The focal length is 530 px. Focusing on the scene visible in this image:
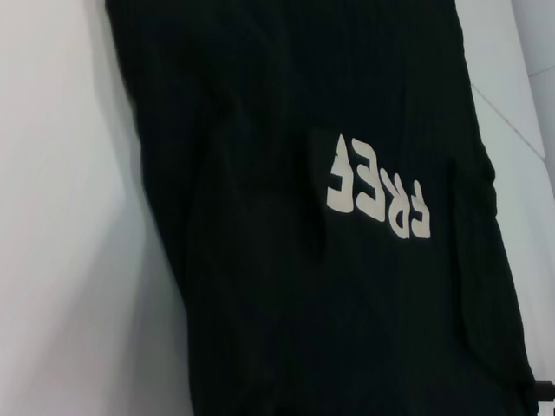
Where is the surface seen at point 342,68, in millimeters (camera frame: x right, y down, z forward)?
(47, -94, 349)

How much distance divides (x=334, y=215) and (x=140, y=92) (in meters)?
0.135

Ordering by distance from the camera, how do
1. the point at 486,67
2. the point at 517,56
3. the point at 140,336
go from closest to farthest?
1. the point at 140,336
2. the point at 486,67
3. the point at 517,56

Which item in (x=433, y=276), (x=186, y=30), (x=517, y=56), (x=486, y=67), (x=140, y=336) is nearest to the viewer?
(x=140, y=336)

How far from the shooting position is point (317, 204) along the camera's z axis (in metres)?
0.257

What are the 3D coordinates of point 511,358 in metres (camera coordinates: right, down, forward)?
(0.203, 0.125, 0.452)

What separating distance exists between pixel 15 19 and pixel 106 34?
3.6 centimetres

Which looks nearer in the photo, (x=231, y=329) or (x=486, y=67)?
(x=231, y=329)

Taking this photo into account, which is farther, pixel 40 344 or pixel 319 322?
pixel 319 322

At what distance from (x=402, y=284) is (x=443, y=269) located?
7.5cm

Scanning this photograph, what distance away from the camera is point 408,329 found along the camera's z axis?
330 millimetres

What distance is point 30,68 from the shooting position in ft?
0.570

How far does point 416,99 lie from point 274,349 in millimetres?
292

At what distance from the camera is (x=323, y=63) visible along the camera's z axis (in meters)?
0.328

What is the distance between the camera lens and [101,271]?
0.577ft

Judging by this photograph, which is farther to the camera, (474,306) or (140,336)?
(474,306)

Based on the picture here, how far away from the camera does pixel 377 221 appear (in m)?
0.335

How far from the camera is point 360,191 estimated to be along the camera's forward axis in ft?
1.071

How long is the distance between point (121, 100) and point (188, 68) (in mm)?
32

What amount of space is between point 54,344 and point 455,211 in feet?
1.179

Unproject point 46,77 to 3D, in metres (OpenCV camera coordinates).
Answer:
(-0.075, -0.045, 0.178)

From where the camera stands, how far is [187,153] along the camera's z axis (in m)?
0.205

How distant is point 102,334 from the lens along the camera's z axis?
171 mm
